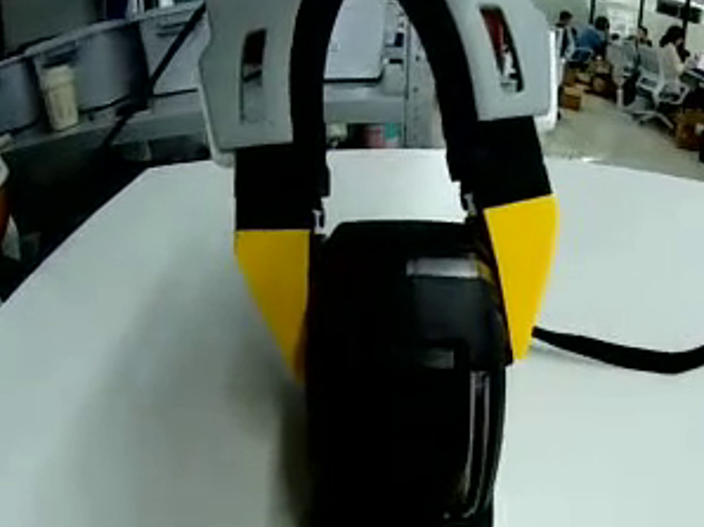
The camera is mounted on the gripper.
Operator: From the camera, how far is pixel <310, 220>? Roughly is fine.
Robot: 13 centimetres.
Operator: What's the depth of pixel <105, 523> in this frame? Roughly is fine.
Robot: 14 centimetres.
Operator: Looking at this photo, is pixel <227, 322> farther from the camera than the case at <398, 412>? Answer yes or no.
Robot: Yes.
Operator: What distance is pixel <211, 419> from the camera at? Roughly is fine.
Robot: 18 centimetres.
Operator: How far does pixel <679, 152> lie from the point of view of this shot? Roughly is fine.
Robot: 348 centimetres.
